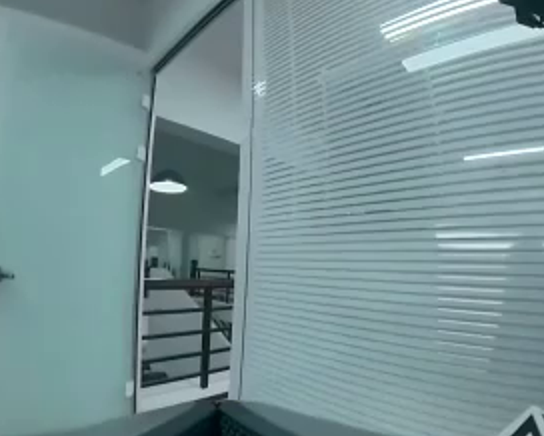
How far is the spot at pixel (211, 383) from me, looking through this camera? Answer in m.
2.27 m or so.

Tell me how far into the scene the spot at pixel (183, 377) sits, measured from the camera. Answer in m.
About 2.14 m.

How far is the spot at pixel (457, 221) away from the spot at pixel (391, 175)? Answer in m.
About 0.19 m apart.

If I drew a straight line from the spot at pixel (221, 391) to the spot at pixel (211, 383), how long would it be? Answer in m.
About 0.11 m apart.

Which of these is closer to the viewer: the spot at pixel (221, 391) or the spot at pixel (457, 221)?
The spot at pixel (457, 221).

